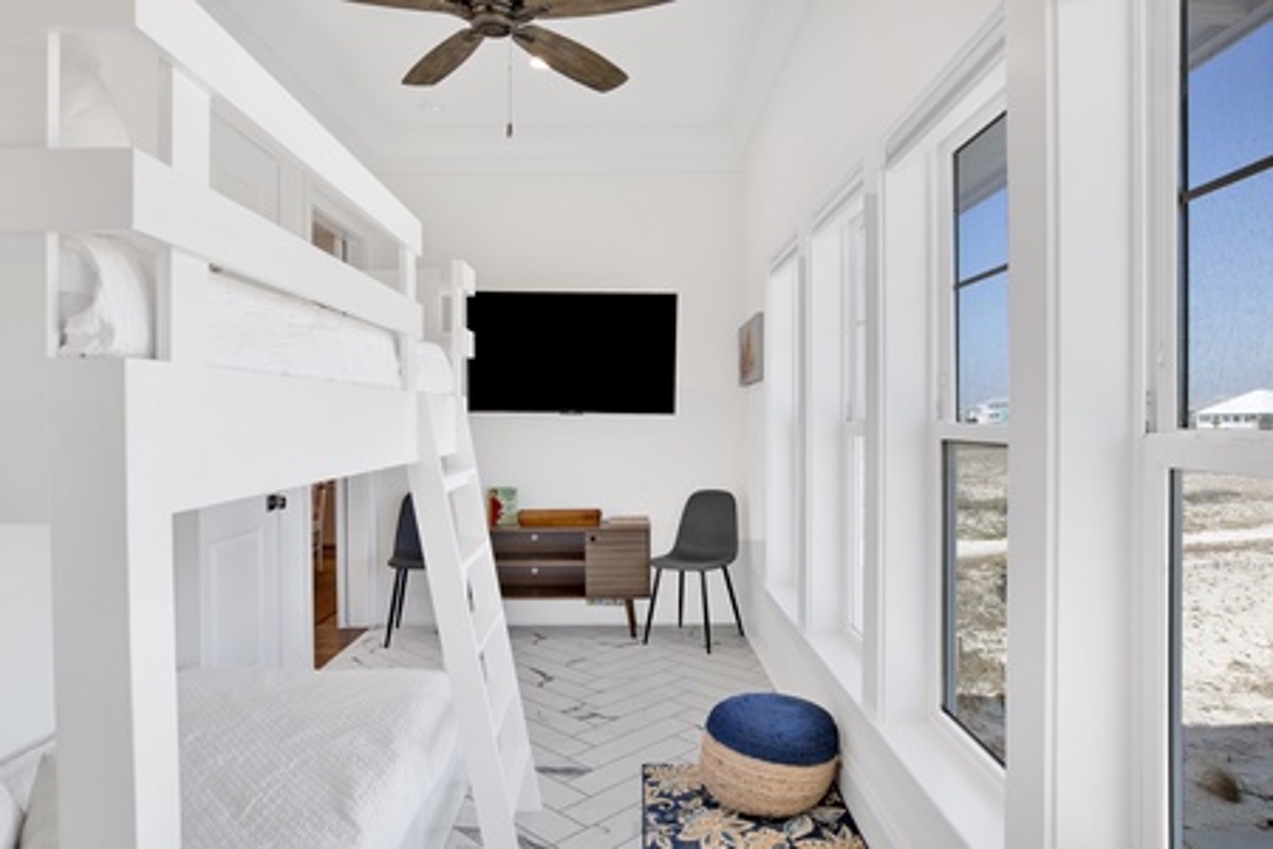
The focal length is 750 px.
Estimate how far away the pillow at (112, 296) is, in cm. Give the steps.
Edges: (106, 237), (106, 355)
True size ≈ 13.8 cm
Apparent size = 355 - 237 = 118 px
Depth = focal length · true size / apparent size = 750 · 13.8 / 118 = 87.7 cm
